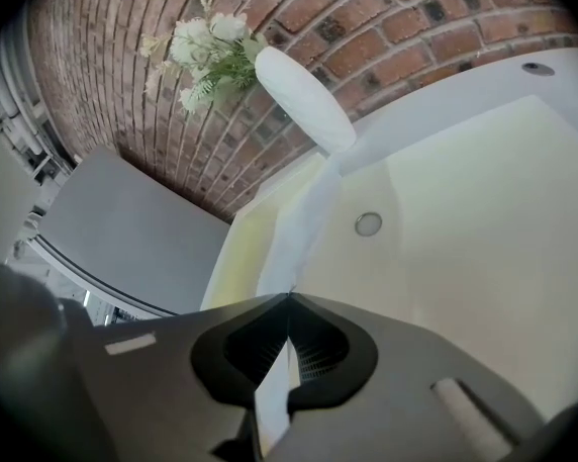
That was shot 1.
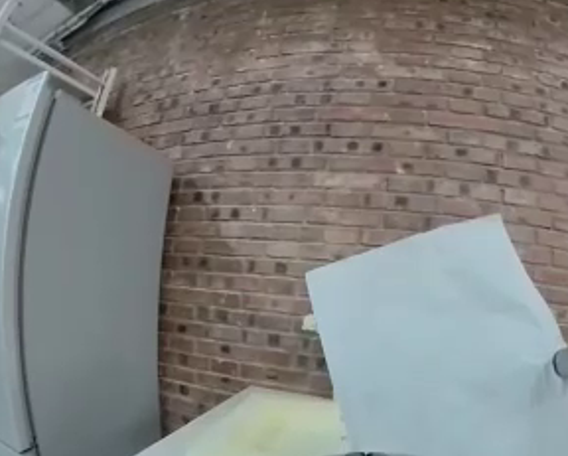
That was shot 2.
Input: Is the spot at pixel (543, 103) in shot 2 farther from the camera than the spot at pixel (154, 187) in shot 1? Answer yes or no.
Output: yes
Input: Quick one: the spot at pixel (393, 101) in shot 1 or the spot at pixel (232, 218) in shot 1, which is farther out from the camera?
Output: spot at pixel (232, 218) in shot 1
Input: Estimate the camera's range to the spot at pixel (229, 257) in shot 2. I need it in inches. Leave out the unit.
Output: 42.3
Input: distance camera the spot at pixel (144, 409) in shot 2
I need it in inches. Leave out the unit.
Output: 37.1
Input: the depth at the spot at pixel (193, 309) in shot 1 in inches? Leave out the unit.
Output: 23.4
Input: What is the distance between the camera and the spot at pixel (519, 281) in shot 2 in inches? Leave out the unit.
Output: 7.8
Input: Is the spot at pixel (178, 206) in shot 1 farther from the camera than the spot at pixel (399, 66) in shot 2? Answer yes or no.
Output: no
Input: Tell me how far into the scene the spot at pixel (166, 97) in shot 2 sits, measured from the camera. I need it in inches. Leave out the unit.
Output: 53.8
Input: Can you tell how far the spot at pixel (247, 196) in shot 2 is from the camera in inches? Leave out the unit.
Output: 43.2
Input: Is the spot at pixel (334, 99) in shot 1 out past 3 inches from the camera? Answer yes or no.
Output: yes
